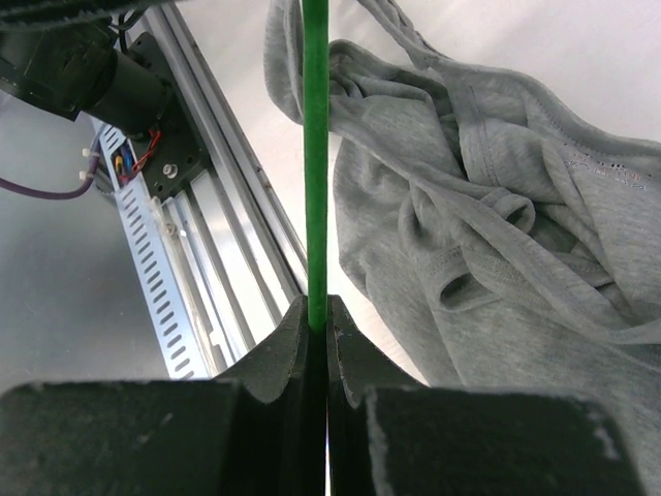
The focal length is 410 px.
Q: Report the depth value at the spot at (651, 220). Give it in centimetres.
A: 14.9 cm
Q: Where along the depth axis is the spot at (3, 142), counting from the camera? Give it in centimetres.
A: 56.2 cm
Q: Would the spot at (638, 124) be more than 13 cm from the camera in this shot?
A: yes
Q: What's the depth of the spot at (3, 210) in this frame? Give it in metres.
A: 0.524 m
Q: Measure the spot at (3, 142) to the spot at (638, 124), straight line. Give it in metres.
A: 0.720 m
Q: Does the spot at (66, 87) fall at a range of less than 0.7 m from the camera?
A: yes
